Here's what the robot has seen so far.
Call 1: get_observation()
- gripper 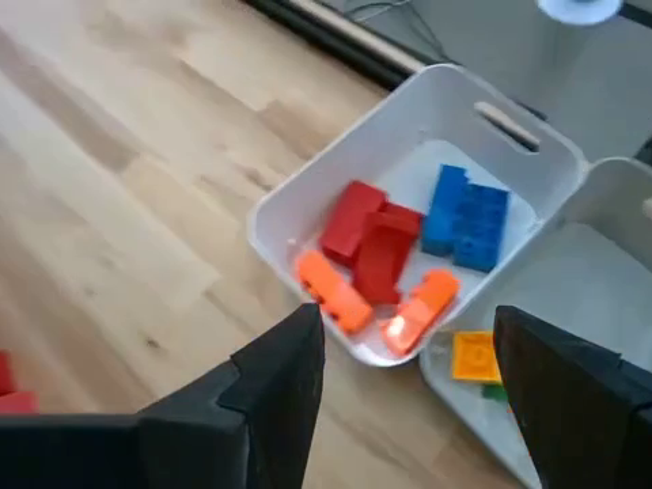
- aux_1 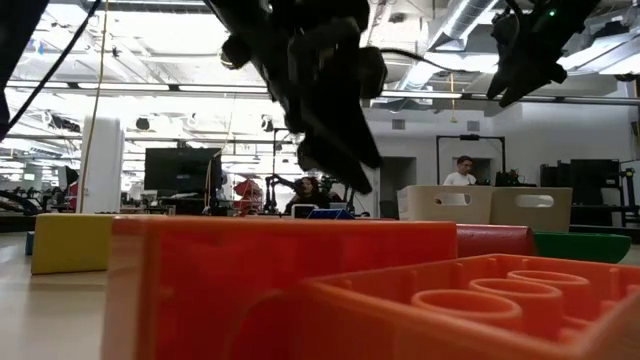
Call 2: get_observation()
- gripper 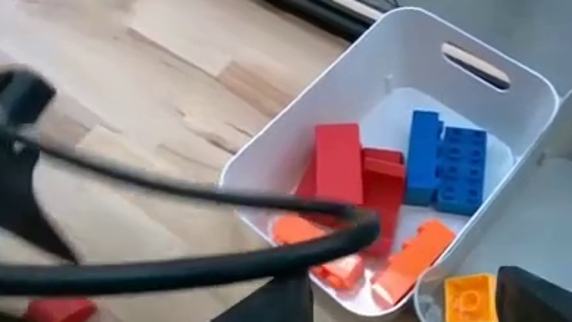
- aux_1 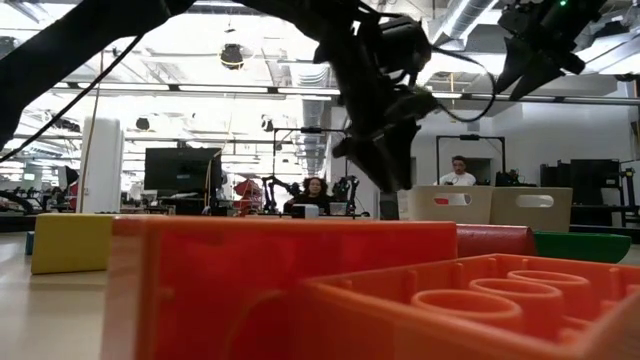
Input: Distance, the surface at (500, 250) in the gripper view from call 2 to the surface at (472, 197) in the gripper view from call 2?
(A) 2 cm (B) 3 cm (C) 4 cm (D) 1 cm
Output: (C)
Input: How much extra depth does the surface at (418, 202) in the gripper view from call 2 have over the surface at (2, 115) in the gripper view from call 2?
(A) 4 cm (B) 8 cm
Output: (B)
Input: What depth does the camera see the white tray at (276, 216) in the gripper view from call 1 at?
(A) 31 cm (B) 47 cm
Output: (A)
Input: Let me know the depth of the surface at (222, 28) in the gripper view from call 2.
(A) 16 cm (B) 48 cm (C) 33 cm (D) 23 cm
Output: (B)
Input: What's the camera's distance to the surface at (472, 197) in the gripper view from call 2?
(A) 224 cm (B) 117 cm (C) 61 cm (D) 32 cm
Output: (D)
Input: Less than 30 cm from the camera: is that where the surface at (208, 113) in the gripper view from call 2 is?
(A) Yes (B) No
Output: (B)
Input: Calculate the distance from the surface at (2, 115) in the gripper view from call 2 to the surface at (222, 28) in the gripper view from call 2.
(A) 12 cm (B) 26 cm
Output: (B)
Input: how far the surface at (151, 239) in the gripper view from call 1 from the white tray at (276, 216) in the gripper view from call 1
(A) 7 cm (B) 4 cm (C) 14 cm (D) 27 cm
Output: (C)
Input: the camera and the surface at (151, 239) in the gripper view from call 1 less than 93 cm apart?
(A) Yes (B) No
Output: (A)
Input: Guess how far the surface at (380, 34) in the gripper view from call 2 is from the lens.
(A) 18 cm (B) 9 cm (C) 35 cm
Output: (C)
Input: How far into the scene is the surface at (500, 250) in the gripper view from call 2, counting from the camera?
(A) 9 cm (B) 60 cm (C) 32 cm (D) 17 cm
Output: (C)
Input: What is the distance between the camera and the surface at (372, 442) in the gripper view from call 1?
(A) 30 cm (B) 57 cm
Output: (A)
